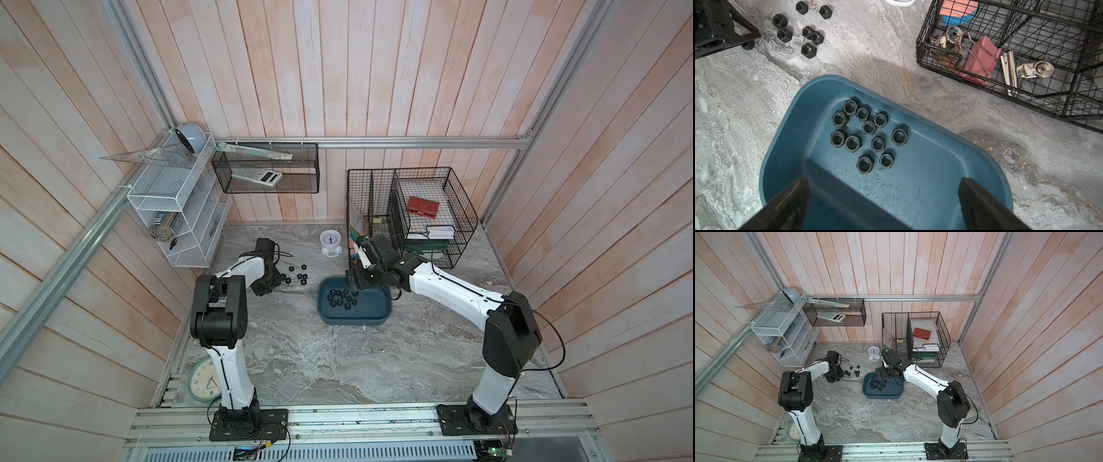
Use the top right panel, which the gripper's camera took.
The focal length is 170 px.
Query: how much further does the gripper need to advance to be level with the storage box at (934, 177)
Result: roughly 8.4 cm
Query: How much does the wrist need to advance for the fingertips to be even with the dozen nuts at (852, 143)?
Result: roughly 11.6 cm
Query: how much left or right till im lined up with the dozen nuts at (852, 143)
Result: left: 4.8 cm
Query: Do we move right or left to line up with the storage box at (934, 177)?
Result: right
